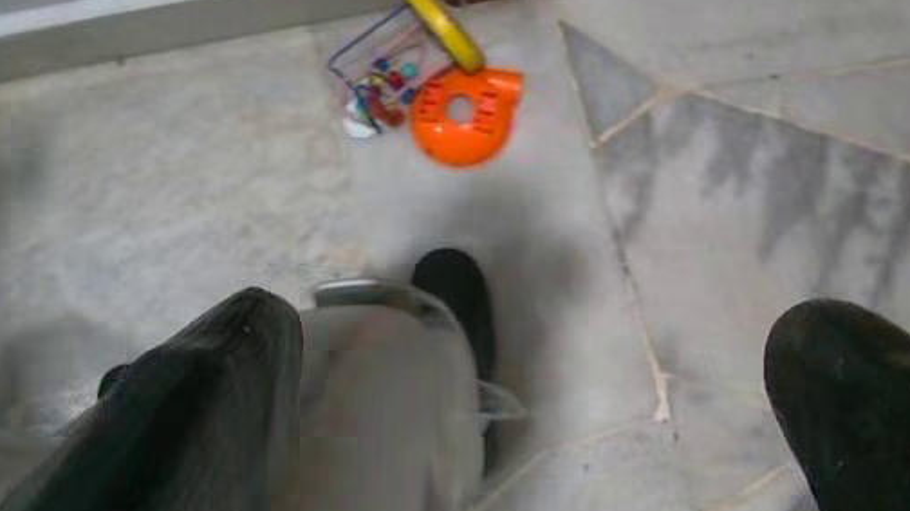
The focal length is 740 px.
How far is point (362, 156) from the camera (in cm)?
65.0
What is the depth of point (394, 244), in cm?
64.8
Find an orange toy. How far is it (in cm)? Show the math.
Pixel: (455, 143)
Opposite edges: (412, 117), (511, 117)
Span in the image = 511 − 412 = 99 px
True span ≈ 8.5 cm
Distance = focal length × true span ÷ span in the image = 740 × 8.5 ÷ 99 = 63.5 cm
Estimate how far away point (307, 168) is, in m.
0.653
